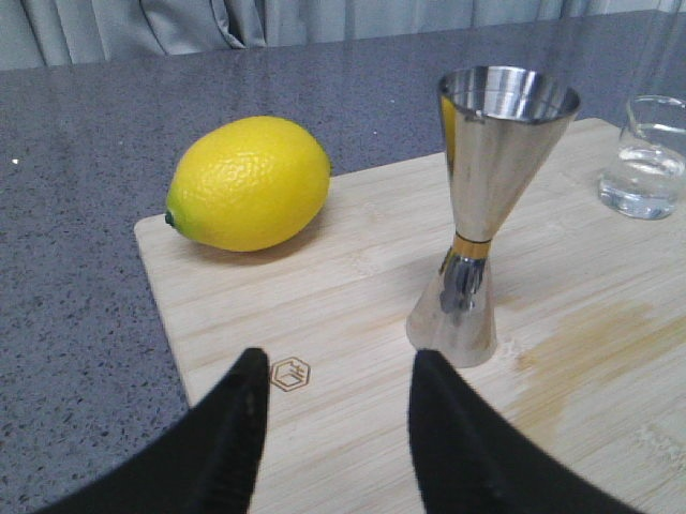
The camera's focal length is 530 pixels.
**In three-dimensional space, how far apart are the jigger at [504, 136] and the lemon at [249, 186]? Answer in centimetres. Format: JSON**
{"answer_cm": 12.6}

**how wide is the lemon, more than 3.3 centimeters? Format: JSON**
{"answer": true}

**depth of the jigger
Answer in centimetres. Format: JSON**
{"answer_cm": 16.4}

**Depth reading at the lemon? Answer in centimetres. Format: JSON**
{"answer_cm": 24.7}

